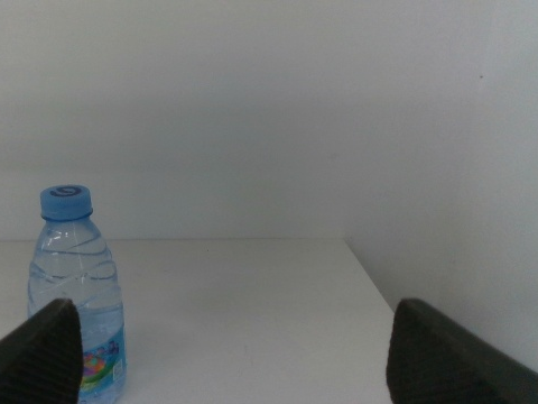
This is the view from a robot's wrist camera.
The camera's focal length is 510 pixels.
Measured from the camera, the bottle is 0.32 metres away.
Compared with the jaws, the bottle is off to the left.
